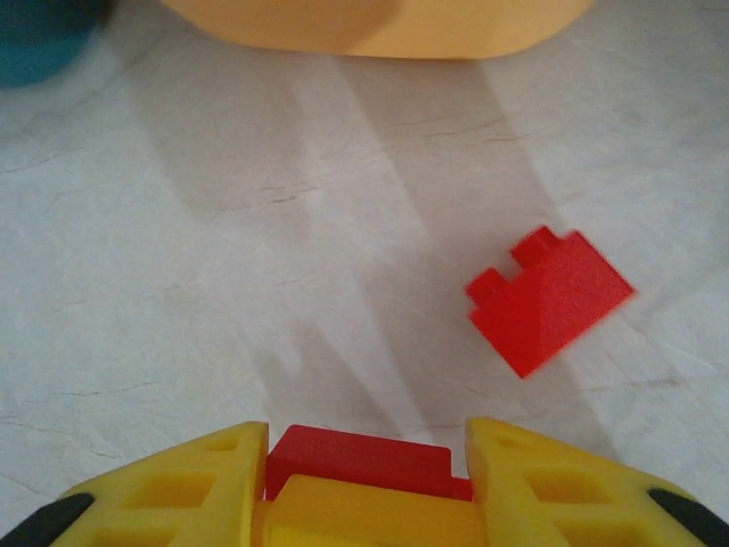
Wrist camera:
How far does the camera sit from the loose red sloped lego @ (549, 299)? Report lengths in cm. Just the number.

10.1

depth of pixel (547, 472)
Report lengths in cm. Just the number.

7.0

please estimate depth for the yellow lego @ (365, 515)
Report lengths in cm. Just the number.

7.3

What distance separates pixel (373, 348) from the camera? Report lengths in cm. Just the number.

14.2

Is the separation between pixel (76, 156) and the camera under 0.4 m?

Yes.

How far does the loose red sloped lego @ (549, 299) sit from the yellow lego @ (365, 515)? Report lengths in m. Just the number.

0.061

